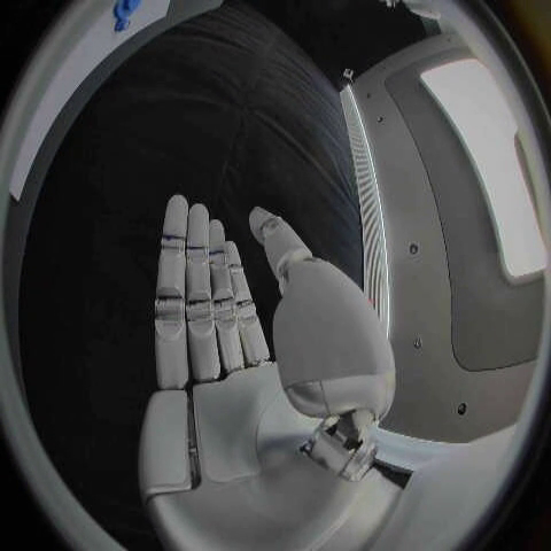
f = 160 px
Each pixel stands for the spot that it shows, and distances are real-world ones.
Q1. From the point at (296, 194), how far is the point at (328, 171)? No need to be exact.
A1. ~17 inches

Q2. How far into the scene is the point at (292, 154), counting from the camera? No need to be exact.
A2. ~31 inches

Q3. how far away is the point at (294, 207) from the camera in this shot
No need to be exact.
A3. ~30 inches

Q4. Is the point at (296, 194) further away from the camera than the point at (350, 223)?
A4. Nope

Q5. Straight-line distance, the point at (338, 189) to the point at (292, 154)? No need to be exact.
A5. ~17 inches

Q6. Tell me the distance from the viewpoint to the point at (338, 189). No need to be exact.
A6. ~40 inches

